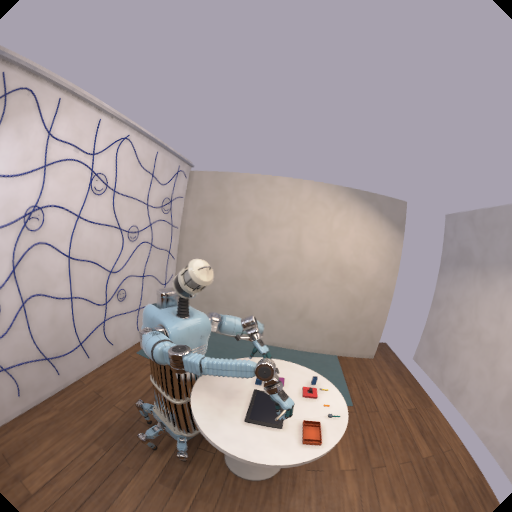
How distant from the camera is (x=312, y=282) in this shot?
2.845 metres

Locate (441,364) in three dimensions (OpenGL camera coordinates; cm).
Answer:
(263.2, -153.9, -186.3)

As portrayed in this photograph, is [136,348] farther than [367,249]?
No

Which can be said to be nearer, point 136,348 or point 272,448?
point 272,448

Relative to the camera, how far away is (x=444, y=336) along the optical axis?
2003 millimetres

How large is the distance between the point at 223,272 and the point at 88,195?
2.099 m

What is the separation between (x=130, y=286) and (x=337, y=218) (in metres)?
2.812

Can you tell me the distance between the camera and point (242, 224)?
2.963 metres

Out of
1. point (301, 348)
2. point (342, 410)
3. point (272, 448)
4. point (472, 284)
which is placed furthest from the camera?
point (301, 348)

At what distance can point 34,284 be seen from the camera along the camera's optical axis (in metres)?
0.937

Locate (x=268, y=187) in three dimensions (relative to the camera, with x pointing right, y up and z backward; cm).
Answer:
(17.7, 96.8, -286.1)

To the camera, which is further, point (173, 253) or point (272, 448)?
point (173, 253)

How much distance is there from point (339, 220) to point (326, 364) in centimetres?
202.9

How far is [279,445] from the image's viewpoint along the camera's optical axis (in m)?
0.659

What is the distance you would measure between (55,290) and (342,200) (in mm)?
3408

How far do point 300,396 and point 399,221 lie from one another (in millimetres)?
2732

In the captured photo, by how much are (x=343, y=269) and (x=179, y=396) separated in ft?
8.245

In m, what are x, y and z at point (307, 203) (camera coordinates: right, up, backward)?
(0.711, 0.725, -2.783)

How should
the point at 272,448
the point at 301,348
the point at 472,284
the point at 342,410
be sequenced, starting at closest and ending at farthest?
the point at 272,448 → the point at 342,410 → the point at 472,284 → the point at 301,348

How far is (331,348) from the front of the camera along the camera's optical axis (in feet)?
9.356

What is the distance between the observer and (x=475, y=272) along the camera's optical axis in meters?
1.629

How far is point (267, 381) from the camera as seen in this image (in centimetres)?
59.2

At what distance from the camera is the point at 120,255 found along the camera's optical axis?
1947 millimetres
